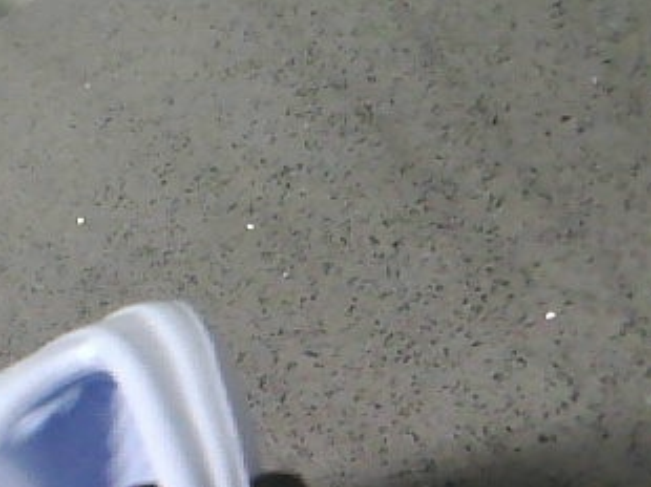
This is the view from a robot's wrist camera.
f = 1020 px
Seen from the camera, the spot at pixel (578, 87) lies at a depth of 37.9 cm.
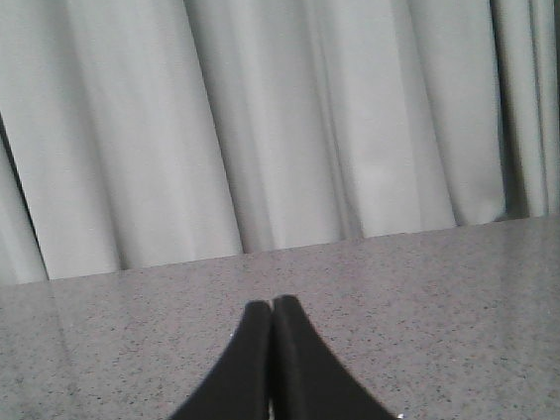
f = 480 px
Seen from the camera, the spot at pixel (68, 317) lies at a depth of 54.5 cm.
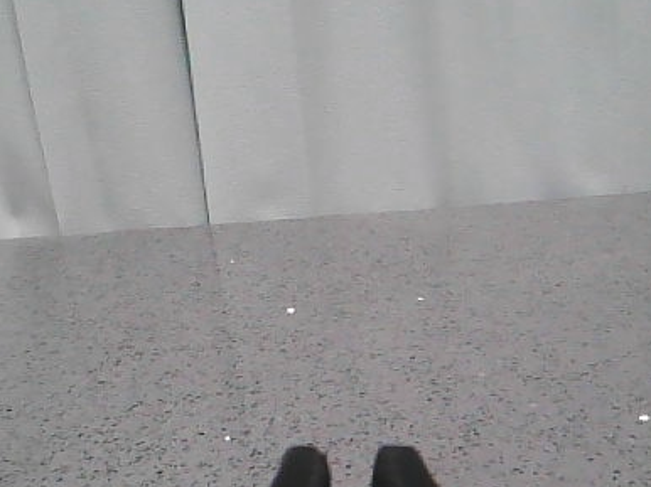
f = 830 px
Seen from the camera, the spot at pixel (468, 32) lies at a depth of 60.1 cm.
